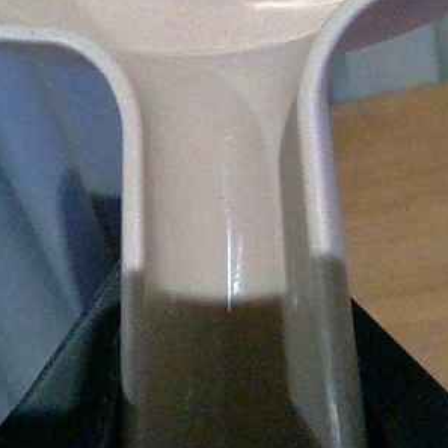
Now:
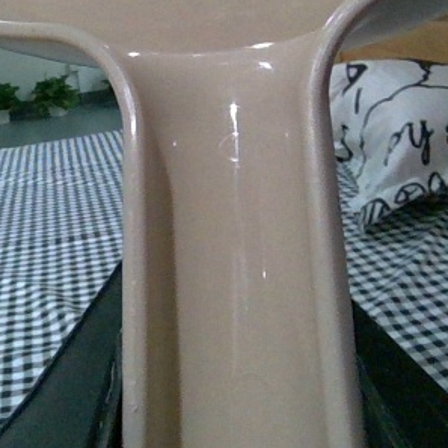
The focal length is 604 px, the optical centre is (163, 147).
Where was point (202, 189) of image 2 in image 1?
moved
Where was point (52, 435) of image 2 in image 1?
on the gripper
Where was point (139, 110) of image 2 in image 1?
moved
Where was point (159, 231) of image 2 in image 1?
moved
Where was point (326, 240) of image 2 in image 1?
moved
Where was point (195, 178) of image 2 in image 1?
moved
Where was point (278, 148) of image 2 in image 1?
moved
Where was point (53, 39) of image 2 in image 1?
moved
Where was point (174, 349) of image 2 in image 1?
moved
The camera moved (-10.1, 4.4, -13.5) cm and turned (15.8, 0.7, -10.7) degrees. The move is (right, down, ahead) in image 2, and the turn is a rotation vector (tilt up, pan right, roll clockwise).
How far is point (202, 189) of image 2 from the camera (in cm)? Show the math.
Same point in image 1: it moved, so can't triangulate
Depth ≈ 9.0 cm
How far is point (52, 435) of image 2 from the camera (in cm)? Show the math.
Same point in image 1: it moves with the camera, so can't triangulate
Depth ≈ 6.4 cm
